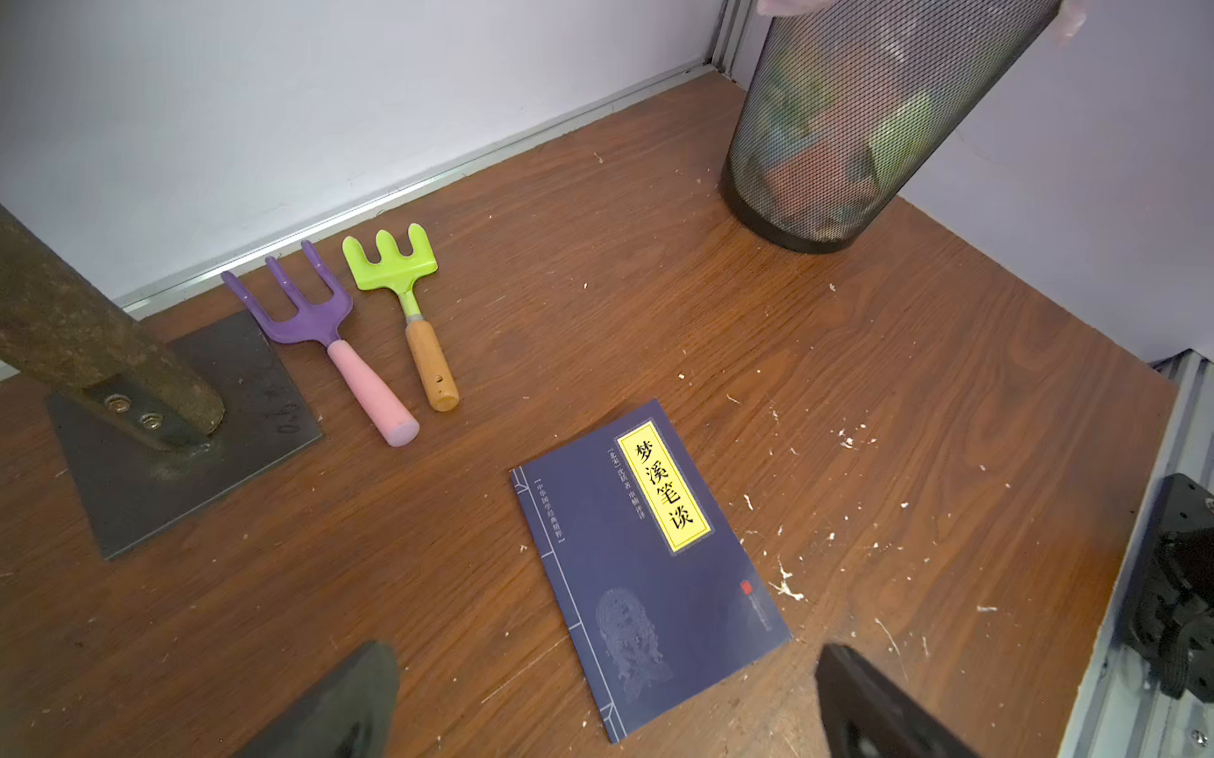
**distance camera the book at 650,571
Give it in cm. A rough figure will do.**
roughly 31 cm

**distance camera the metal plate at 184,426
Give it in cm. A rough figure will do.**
roughly 29 cm

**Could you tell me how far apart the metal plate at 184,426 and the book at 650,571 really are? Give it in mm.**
roughly 340 mm

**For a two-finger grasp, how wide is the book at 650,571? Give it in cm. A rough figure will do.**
roughly 14 cm

